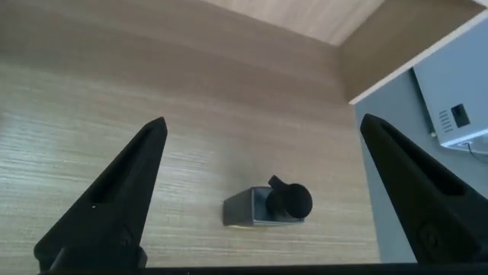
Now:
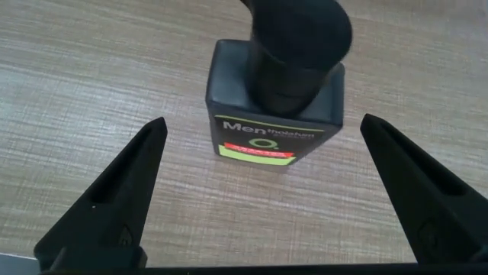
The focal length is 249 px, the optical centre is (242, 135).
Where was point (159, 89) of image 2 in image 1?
[184, 185]
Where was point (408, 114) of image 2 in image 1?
[322, 186]
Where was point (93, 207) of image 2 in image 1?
on the gripper
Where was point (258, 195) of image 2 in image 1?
[251, 248]
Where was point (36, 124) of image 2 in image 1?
hidden
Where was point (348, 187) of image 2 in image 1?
[296, 234]
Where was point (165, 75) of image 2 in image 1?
[186, 175]
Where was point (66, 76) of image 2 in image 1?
hidden
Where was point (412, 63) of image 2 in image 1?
[323, 153]
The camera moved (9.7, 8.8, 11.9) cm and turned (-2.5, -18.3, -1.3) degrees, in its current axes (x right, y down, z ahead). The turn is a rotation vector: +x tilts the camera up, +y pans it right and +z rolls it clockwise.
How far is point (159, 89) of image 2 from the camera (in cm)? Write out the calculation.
Match in image 1: (184, 185)
Lens distortion: small
Without the rotation = (184, 185) rotated by (2.5, 18.3, 1.3) degrees = (264, 172)
Shift in x = 264 − 159 = 105 px
Pixels from centre = 264 − 242 = 22 px
Depth = (focal length × move right − pixels from centre × move ahead) / shift = (249 × 9.7 − 22 × 11.9) / 105 = (2415.3 − 261.8) / 105 = 2153.5 / 105 = 20.5 cm
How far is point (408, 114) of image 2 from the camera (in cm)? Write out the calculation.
Match in image 1: (322, 186)
Lens distortion: small
Without the rotation = (322, 186) rotated by (2.5, 18.3, 1.3) degrees = (421, 186)
Shift in y = 186 − 114 = 72 px
Pixels from centre = 186 − 135 = 51 px
Depth = (focal length × move down − pixels from centre × move ahead) / shift = (249 × 8.8 − 51 × 11.9) / 72 = (2191.2 − 606.9) / 72 = 1584.3 / 72 = 22.0 cm
